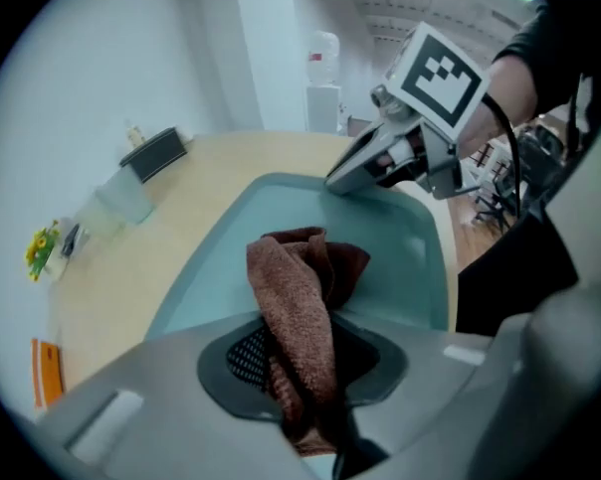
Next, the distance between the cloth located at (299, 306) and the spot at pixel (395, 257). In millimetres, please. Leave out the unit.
110

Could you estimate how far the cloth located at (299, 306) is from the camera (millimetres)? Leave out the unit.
86

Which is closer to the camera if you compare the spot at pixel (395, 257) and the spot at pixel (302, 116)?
spot at pixel (395, 257)

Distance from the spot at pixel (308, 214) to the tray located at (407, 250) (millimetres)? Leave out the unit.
118

